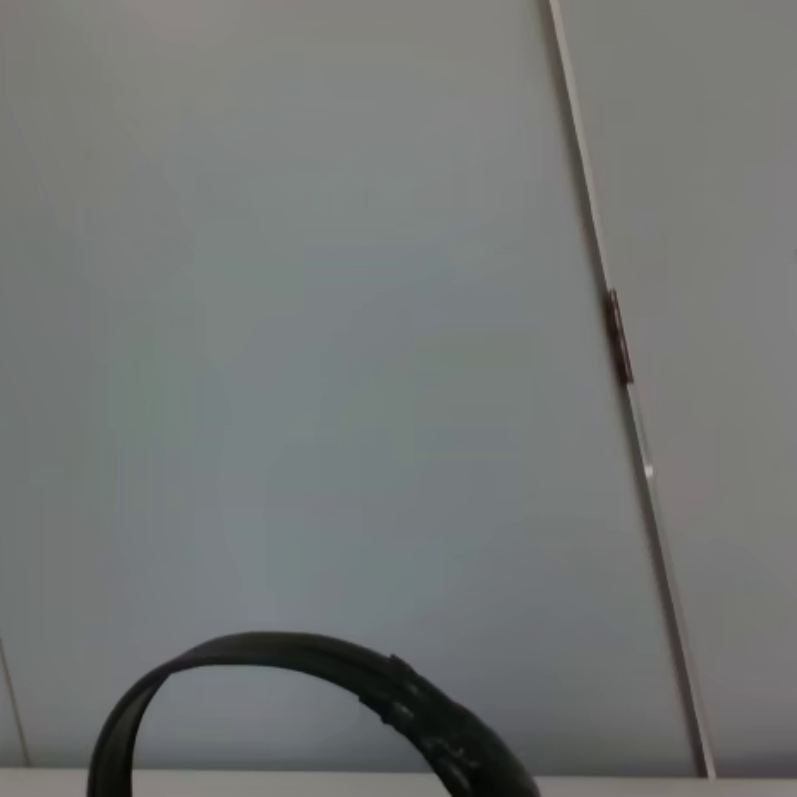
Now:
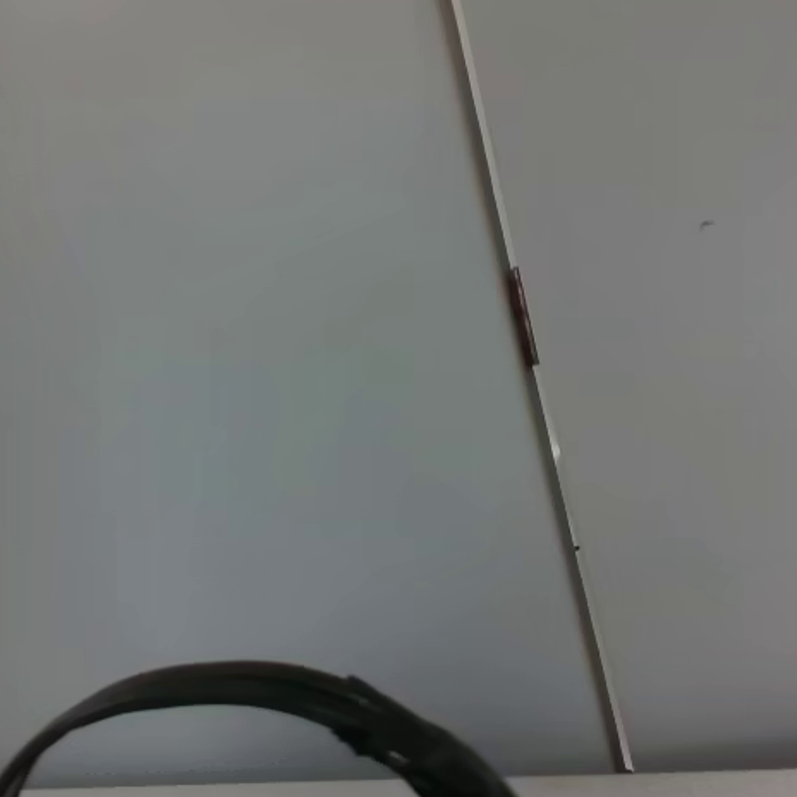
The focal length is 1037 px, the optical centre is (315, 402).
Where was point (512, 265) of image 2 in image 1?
[609, 287]
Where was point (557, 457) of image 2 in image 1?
[649, 477]
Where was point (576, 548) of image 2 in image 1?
[666, 564]
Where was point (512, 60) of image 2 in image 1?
[615, 94]
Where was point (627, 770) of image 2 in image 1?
[708, 775]
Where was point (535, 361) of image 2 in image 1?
[629, 380]
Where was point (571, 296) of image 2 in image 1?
[666, 318]
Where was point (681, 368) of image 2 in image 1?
[773, 390]
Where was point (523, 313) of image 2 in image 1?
[618, 333]
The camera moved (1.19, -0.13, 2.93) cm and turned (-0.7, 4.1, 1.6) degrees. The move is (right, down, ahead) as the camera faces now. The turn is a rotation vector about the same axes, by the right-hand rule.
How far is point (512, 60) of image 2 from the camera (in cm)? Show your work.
Match in image 1: (615, 94)
Lens distortion: small
Without the rotation = (615, 94) rotated by (0.7, -4.1, -1.6) degrees = (528, 79)
Parallax in y = 79 - 60 = 19 px
Pixels from centre = 79 - 402 = -323 px
Depth = (focal length · move down - pixels from centre · move ahead) / parallax = (1037 · (-0.13) - (-323) · 2.93) / 19 = (-134.81 - (-946.39)) / 19 = 811.58 / 19 = 42.7 cm
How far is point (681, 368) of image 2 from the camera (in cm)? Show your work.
Match in image 1: (773, 390)
Lens distortion: small
Without the rotation = (773, 390) rotated by (0.7, -4.1, -1.6) degrees = (686, 366)
Parallax in x = 686 - 681 = 5 px, too small to triangulate
Depth by eye ≈ 42.3 cm
